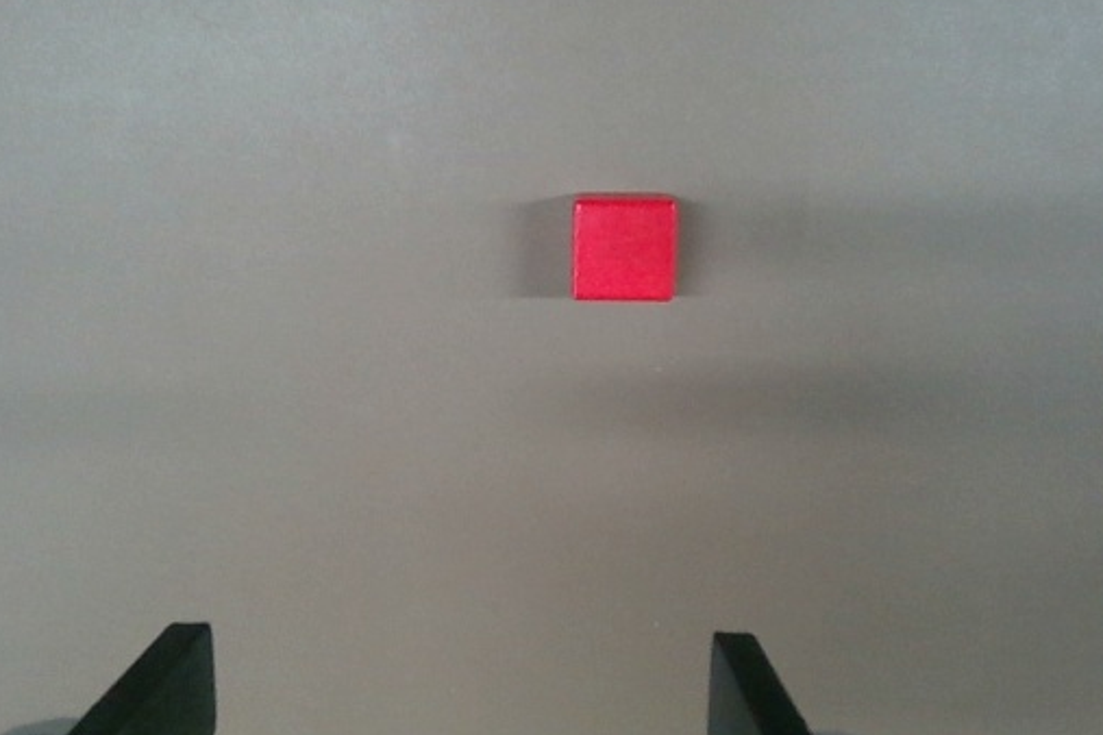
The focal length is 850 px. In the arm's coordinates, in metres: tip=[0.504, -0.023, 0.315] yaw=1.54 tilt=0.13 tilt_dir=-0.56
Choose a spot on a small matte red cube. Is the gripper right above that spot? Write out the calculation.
Small matte red cube: pixel (623, 233)
Spot straight below the gripper: (534, 358)
Gap right in the picture ≈ 0.047 m
Gap up in the picture ≈ 0.071 m
Picture right, in the arm's axes = (cos(yaw), sin(yaw)) = (cos(1.54), sin(1.54)) = (0.031, 1.000)
Picture up, in the arm's axes = (-sin(yaw), cos(yaw)) = (-1.000, 0.031)
Move = gap right × picture right + gap up × picture up = 0.047 × (0.031, 1.000) + 0.071 × (-1.000, 0.031) = (-0.070, 0.049) m
Goal = tip + move = (0.504, -0.023) + (-0.070, 0.049) = (0.434, 0.026) m
Length of the move = √((-0.070)² + 0.049²) = 0.085 m
Lined up (within 0.02 m)? 0.085 ≥ 0.02, so no
